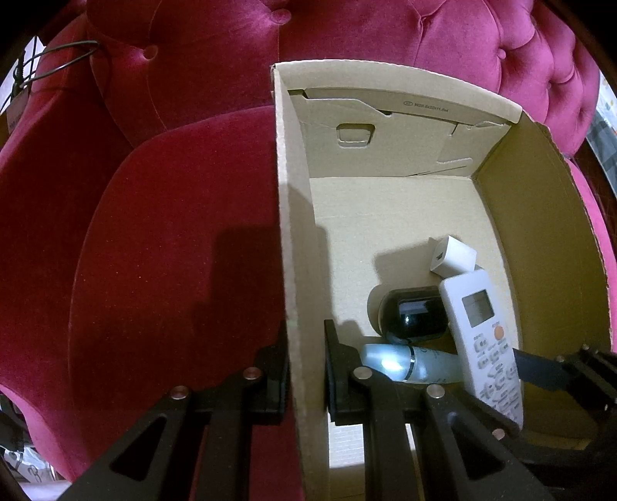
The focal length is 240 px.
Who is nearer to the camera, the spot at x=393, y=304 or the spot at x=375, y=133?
The spot at x=393, y=304
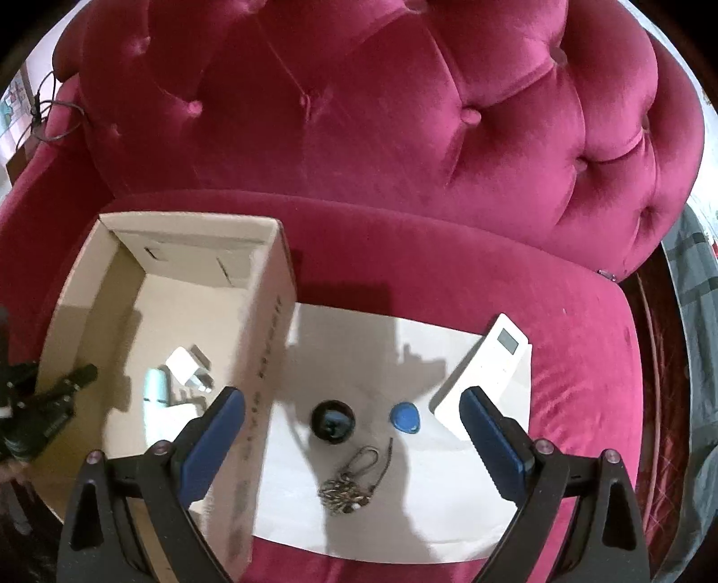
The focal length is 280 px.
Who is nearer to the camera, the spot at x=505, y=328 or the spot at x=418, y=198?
The spot at x=505, y=328
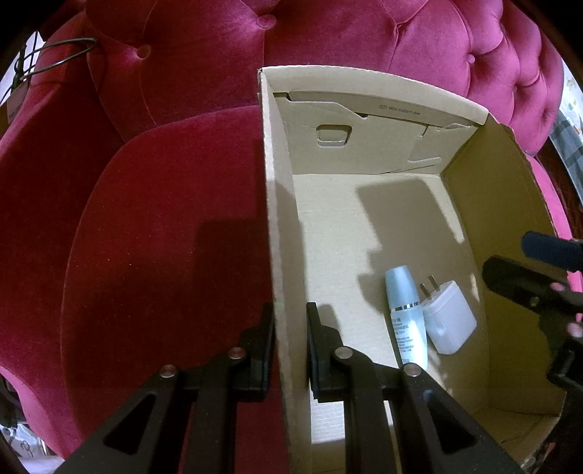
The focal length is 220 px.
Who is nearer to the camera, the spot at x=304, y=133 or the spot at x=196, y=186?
The spot at x=304, y=133
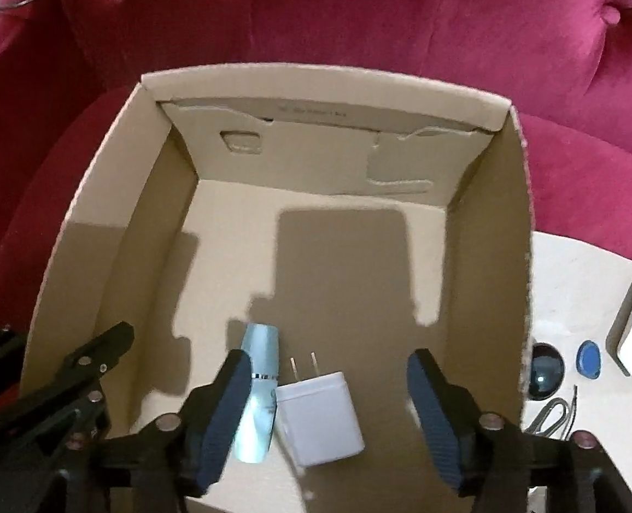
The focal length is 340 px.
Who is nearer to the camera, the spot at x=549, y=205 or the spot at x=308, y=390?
The spot at x=308, y=390
